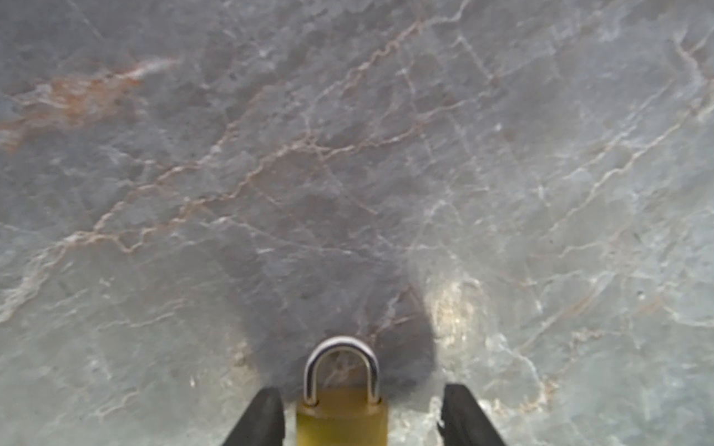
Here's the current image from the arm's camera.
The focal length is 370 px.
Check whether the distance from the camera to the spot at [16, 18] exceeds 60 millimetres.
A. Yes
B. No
A.
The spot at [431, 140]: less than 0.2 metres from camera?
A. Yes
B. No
A.
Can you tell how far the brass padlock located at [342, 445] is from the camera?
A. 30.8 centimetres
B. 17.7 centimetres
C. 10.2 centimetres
C.
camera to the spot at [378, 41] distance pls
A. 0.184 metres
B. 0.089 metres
B.
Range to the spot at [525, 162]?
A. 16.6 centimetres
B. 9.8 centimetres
B.
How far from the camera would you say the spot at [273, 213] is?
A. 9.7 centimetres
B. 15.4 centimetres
A.
